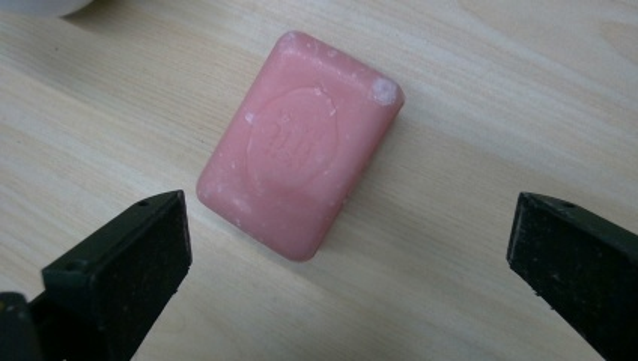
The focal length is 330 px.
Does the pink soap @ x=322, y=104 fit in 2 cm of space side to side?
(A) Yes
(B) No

B

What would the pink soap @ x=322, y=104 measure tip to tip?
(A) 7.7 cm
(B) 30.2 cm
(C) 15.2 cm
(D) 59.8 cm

A

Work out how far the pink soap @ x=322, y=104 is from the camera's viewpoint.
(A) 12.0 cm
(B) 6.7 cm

A

